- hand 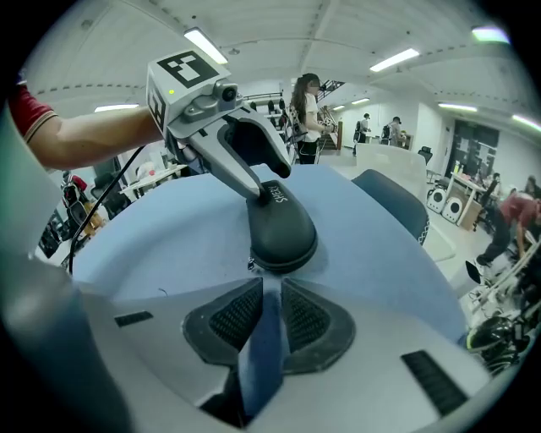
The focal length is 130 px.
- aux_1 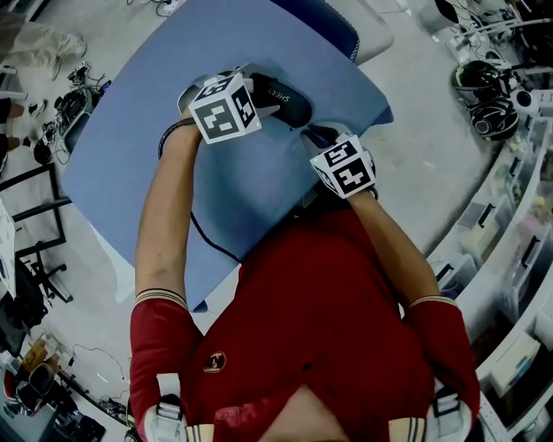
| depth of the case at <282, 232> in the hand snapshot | 12 cm |
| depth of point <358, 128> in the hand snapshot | 362 cm |
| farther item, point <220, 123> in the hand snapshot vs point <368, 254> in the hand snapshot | Point <368, 254> in the hand snapshot |
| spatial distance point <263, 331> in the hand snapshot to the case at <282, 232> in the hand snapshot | 10 cm |
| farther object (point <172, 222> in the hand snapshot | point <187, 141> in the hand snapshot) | Point <172, 222> in the hand snapshot |
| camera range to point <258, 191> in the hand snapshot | 13 cm |
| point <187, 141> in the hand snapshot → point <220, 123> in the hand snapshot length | 4 cm |
